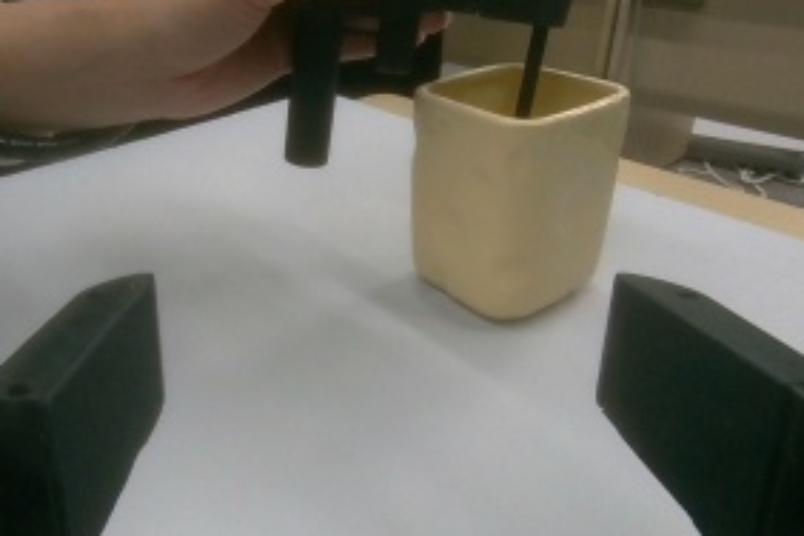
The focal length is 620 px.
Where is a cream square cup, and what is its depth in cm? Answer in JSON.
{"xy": [511, 175], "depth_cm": 27.6}
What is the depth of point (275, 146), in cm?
56.1
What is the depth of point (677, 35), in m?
1.439
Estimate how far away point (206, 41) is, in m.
0.261
